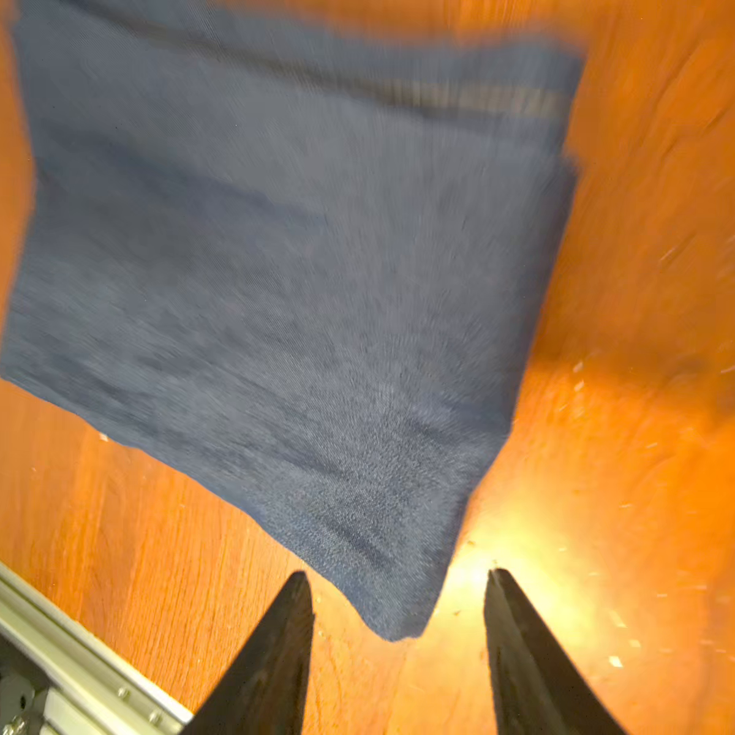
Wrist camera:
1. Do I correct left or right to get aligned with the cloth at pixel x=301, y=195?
left
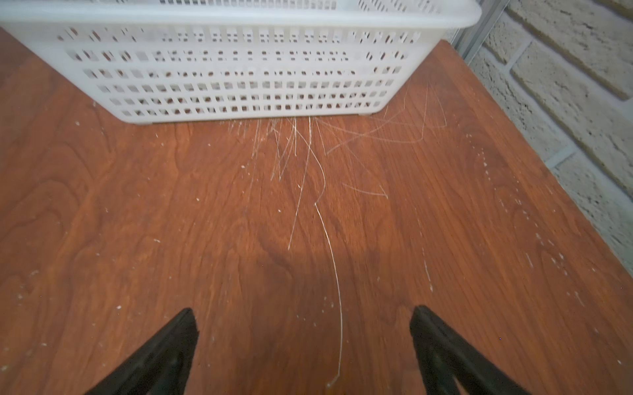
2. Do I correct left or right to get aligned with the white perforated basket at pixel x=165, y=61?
left
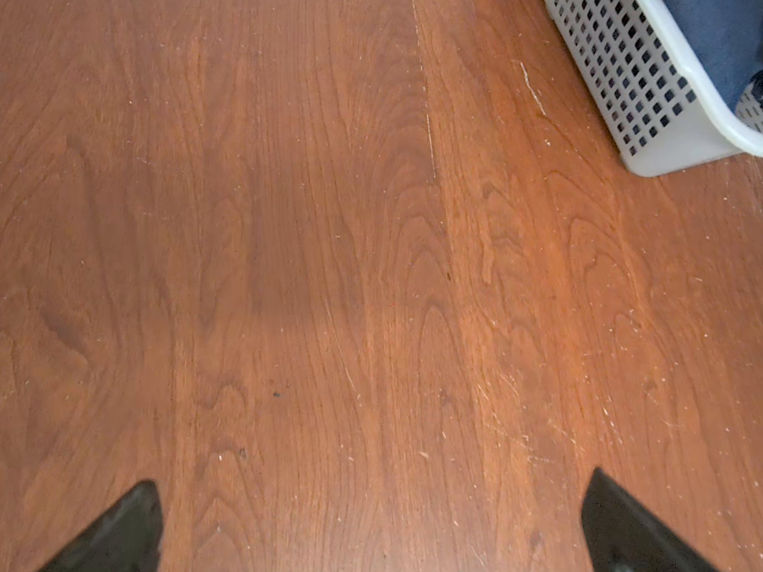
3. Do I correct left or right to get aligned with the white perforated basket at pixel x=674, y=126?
right
